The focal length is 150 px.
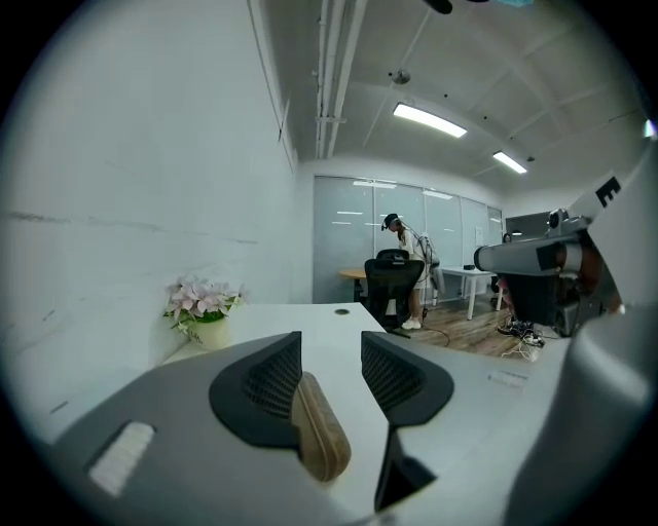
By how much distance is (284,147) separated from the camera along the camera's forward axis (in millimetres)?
1371

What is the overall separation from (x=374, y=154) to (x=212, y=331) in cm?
324.4

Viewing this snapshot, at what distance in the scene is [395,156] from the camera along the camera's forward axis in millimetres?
2532

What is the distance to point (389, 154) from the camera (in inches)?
99.19

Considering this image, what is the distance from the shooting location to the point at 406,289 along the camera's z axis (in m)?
1.29

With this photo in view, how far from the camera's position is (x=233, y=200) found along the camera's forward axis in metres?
0.60

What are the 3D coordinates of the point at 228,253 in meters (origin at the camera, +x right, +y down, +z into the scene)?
(-0.424, -0.028, 0.583)

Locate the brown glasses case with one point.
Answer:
(320, 437)

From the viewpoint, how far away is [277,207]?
1321 millimetres

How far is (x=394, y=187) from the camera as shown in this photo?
8.451ft

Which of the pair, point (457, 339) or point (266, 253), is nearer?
point (266, 253)

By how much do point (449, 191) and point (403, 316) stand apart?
118.96 inches

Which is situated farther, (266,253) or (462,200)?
(462,200)

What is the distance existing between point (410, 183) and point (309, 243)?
2.20 meters

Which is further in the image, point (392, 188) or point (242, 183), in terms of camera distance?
point (392, 188)

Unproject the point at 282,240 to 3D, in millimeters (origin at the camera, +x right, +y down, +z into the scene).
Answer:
(-498, -196, 1557)

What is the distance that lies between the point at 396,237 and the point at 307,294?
71.03 inches

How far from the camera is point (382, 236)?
259.8cm
